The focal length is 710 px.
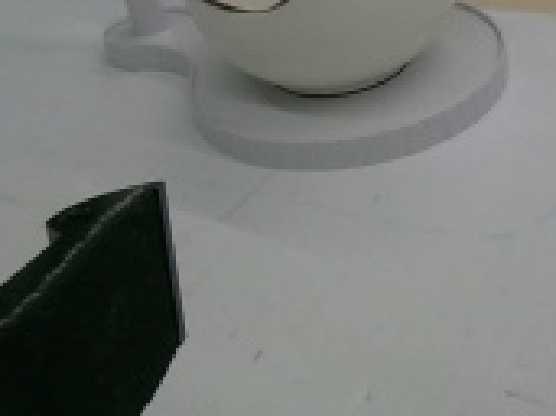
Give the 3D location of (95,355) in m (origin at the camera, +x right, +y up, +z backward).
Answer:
(-0.018, -0.015, -0.078)

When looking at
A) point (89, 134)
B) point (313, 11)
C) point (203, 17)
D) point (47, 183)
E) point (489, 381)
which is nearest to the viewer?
point (489, 381)

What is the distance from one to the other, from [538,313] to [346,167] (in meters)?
0.119

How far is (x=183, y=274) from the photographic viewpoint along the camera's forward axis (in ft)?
0.940

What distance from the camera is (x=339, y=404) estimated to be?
0.220 meters

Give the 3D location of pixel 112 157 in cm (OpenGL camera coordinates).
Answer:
(-7.8, 2.5, -36.9)

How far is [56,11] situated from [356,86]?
307 mm

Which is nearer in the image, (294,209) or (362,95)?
(294,209)

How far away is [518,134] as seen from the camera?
307 millimetres

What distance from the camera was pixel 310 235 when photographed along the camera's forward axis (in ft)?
0.938

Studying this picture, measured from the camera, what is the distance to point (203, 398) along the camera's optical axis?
0.235m

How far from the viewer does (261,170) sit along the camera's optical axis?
331mm

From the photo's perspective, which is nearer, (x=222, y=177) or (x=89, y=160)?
(x=222, y=177)

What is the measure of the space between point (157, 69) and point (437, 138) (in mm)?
194

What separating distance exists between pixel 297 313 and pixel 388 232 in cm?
5.0

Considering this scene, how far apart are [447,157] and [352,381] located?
0.405 feet

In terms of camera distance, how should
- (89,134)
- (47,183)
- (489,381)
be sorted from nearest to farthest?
(489,381) → (47,183) → (89,134)

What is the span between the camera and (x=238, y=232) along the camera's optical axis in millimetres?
299

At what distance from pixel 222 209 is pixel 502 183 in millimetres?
119

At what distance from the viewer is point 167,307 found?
9.2 centimetres

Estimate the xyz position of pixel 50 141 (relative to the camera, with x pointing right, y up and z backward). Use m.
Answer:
(-0.114, 0.035, -0.396)

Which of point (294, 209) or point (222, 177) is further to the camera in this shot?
point (222, 177)

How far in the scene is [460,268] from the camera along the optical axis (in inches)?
9.89
